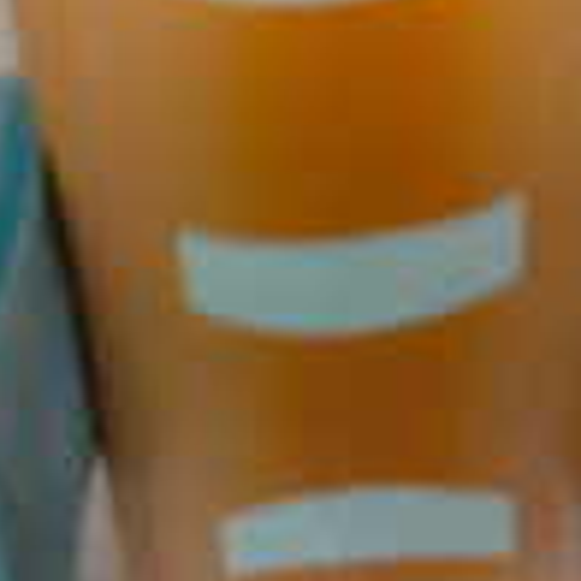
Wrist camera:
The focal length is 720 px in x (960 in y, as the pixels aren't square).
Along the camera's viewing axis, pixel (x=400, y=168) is 4.8 cm out.
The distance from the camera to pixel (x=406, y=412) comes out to 5.5 cm.
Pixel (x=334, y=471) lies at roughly 5.7 cm from the camera.
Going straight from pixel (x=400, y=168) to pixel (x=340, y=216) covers 0.5 cm.
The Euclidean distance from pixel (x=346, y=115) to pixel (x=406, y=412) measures 1.8 cm.
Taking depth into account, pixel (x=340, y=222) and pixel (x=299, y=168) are 0.4 cm apart.
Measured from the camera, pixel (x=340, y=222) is 4.9 cm away.
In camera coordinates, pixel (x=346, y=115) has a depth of 4.7 cm.
